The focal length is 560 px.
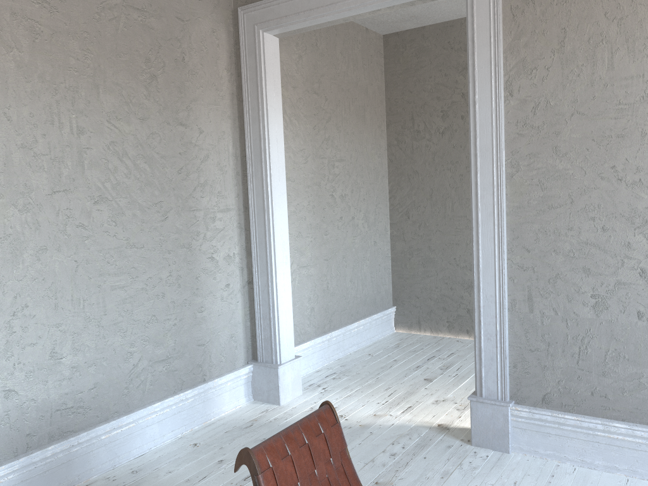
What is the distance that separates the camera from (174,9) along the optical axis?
373 centimetres

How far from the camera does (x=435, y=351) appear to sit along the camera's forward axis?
5.51 metres

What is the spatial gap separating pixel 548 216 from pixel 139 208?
2.45m

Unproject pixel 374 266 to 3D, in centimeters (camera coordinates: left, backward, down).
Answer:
(-28, -603, 26)

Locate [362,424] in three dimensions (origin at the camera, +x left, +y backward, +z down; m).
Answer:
(-0.10, -3.83, 1.24)

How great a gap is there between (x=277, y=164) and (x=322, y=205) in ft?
3.50

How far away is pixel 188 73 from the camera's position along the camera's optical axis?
3.84 metres

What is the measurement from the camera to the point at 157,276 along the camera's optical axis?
11.9ft

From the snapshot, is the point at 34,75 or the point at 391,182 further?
the point at 391,182

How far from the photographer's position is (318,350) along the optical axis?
16.8 ft

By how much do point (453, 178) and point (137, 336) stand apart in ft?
11.8

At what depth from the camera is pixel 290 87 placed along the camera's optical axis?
4.79m

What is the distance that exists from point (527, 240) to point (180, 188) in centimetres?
226

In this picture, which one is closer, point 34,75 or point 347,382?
point 34,75

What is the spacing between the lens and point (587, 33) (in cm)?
293

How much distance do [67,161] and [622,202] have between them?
9.84 ft

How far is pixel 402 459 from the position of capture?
330 cm

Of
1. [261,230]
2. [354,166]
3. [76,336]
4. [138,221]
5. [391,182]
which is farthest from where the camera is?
[391,182]

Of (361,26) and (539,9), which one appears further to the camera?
(361,26)

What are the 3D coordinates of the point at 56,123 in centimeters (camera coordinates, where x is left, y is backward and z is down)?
(159, -306, -65)

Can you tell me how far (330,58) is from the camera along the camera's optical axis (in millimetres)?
5292

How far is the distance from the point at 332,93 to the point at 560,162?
110 inches

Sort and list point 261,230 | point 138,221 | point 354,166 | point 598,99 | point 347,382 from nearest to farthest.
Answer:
point 598,99 → point 138,221 → point 261,230 → point 347,382 → point 354,166
